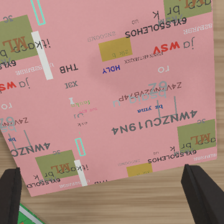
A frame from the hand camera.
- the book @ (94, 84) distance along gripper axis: 87 mm.
